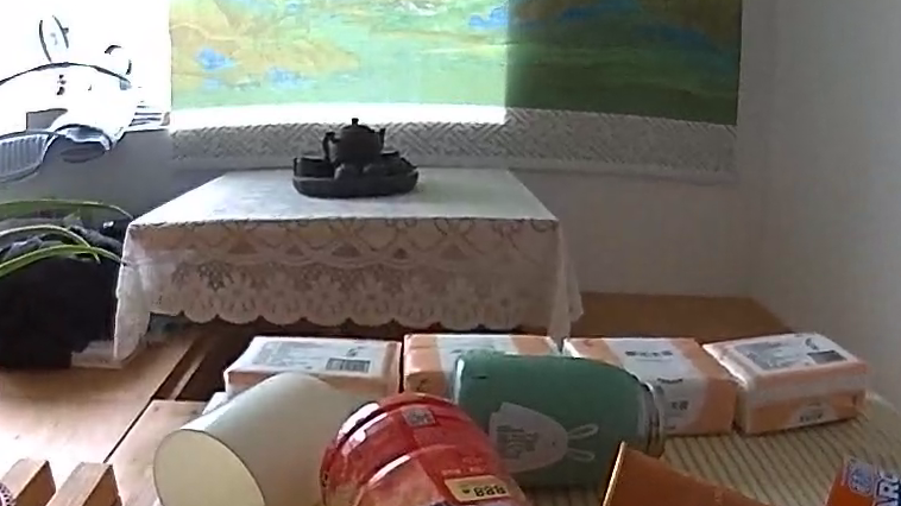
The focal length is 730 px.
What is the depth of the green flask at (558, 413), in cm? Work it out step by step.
Physical span ≈ 7.4 cm
Edge pixels: (558, 356), (558, 486)
Span in pixels = 486 - 356 = 130 px
Depth = focal length * physical span / span in pixels = 730 * 7.4 / 130 = 41.6 cm
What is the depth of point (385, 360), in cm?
50.6
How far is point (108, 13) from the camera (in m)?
2.130
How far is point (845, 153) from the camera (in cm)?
135.8
